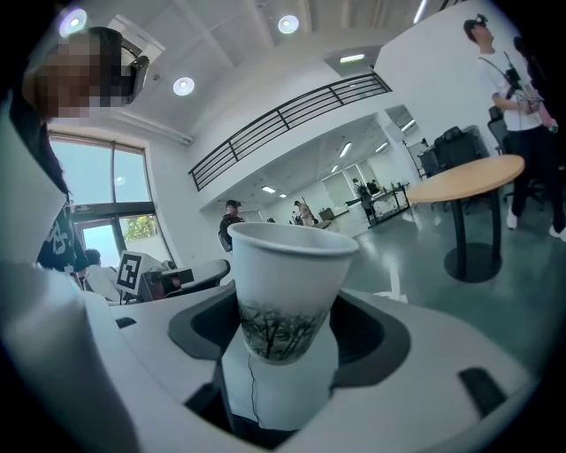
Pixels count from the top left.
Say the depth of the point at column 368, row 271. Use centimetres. ~114 centimetres.
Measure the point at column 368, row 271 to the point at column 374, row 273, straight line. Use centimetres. ~8 centimetres.
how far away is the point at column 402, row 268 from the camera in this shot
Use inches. ~34 inches.
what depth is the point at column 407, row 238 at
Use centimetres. ~113 centimetres.
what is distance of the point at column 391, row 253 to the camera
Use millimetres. ~1125 millimetres.
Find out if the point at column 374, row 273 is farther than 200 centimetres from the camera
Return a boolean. False
